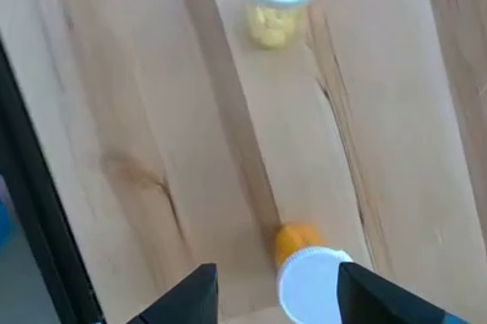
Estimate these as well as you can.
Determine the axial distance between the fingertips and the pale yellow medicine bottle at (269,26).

About 0.094 m along the axis.

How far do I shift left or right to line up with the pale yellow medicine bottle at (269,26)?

Close to 0.001 m to the left.

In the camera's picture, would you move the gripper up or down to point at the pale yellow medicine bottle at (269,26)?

Up in the wrist-cam view.

